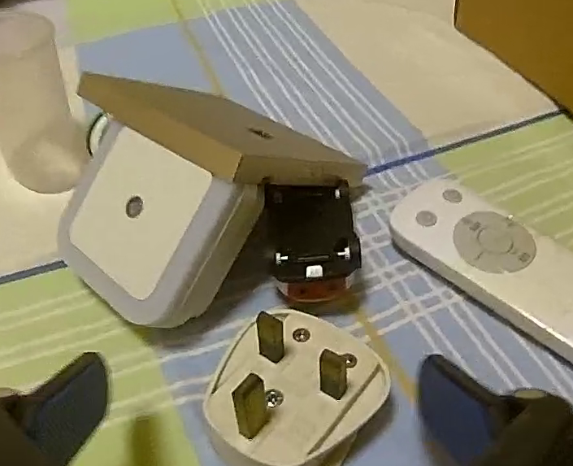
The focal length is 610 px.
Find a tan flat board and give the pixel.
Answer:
(214, 134)

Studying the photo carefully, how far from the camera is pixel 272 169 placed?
7.94 inches

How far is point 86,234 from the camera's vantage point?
0.685ft

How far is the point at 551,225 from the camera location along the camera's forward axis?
24.1cm

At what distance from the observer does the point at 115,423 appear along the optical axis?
181 mm

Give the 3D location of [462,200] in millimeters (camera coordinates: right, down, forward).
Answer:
(69, -13, 231)

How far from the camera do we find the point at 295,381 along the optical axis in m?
0.17

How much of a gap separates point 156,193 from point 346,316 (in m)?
0.08

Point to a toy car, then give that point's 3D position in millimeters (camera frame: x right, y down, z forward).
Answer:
[311, 245], at (9, 4, 206)

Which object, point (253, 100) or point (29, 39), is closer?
point (29, 39)

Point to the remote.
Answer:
(514,277)

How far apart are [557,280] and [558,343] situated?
0.03 metres

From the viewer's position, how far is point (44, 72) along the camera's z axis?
223mm

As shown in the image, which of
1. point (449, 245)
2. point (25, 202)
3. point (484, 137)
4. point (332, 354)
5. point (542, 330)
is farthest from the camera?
point (484, 137)

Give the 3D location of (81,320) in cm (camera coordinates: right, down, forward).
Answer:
(-7.4, 3.2, 20.9)

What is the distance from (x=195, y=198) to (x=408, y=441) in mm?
101

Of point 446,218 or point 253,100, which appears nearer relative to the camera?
point 446,218

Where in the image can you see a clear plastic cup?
(23, 99)

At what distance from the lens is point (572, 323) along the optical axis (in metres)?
0.19

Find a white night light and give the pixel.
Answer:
(149, 236)

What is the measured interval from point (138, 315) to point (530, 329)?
0.432ft

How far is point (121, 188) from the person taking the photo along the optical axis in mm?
205

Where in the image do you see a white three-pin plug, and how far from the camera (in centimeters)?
(296, 410), 16.4 centimeters
